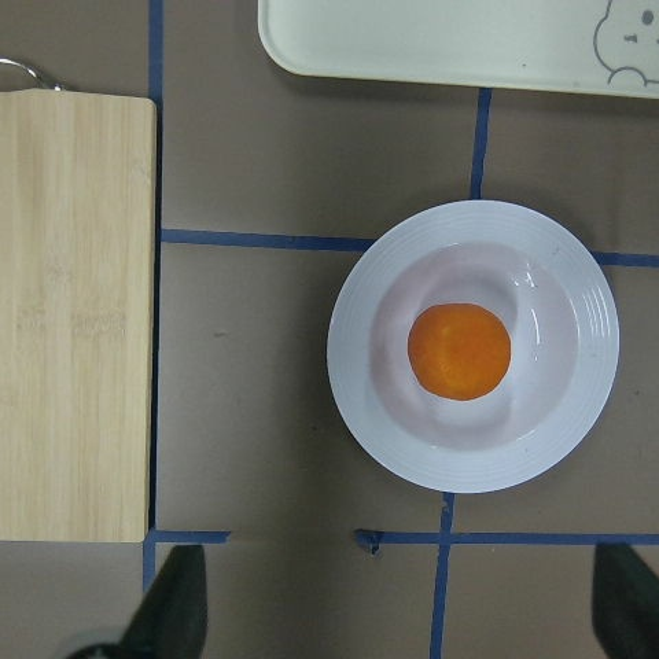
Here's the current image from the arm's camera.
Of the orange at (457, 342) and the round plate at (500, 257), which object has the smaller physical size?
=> the orange
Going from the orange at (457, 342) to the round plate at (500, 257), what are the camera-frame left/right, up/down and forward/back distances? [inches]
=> 1.6 inches right, 2.5 inches up and 1.8 inches forward
